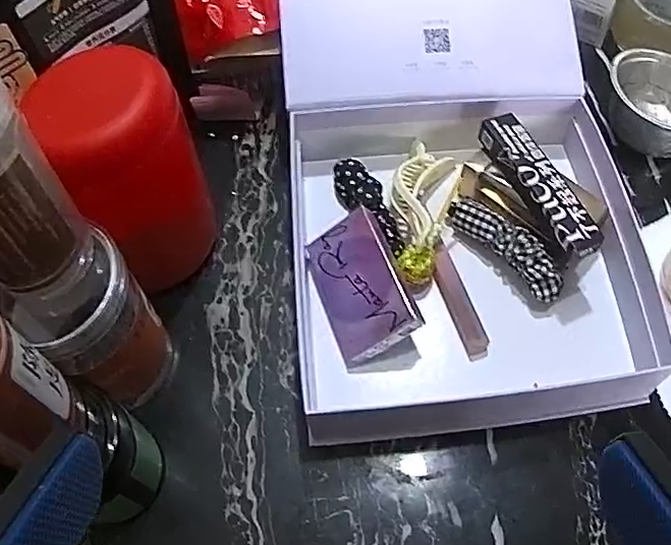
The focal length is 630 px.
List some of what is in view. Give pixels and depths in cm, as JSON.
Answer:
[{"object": "open lavender box", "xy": [481, 423], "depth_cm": 35.8}, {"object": "purple packet", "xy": [364, 294], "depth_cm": 38.6}, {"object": "checkered hair clip", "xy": [501, 243], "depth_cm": 40.6}, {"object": "red canister", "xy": [119, 167], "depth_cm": 31.8}, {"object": "polka-dot clip", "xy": [358, 182], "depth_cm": 43.9}, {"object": "black lettered carton", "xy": [542, 187], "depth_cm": 38.4}]

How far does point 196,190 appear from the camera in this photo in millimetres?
391

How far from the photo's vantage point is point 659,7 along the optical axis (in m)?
0.546

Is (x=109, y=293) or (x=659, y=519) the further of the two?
(x=109, y=293)

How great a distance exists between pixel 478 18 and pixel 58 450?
0.424 m

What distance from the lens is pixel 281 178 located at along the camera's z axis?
1.560 feet

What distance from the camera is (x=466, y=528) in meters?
0.340

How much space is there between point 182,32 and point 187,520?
35.6 centimetres

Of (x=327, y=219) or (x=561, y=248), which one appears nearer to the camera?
(x=561, y=248)

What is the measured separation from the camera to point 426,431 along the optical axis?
363 mm

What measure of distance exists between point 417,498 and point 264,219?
22.7 cm

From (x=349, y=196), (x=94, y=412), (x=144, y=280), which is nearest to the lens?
(x=94, y=412)

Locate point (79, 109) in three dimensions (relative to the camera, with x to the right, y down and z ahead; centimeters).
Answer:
(-14.1, -8.9, 31.6)

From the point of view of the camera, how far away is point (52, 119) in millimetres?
313

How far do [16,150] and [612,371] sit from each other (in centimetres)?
36.6

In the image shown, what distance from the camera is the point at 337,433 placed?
0.352 meters

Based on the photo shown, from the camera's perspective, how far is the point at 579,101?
1.410ft

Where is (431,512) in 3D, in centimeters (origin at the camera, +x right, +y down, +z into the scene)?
(5.6, 14.2, 34.6)
